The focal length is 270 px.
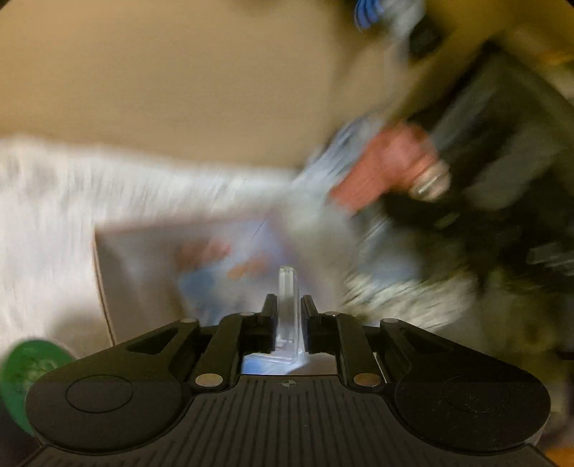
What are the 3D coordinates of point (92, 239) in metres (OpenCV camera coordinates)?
(-0.159, 0.005, 0.175)

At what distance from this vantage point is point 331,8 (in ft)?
0.650

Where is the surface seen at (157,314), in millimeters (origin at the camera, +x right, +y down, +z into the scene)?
(-123, 75, 220)

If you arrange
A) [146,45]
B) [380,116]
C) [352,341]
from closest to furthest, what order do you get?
[352,341]
[146,45]
[380,116]

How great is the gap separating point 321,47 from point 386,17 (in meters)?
0.082

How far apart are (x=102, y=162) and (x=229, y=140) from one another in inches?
5.67

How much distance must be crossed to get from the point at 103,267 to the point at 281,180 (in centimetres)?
23.8

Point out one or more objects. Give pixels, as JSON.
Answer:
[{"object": "white cloth", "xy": [54, 216]}]

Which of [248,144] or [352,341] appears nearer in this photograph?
[352,341]

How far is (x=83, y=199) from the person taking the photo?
18.9cm

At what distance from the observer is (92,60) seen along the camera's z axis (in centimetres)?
14.2

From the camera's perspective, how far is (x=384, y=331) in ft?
0.277

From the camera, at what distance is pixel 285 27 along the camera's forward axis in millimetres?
203

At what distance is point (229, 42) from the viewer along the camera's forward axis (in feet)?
0.641

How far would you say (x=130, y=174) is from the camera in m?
0.227

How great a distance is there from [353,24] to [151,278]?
0.340m

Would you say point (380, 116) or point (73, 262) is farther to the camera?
point (380, 116)

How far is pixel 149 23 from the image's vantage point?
146mm
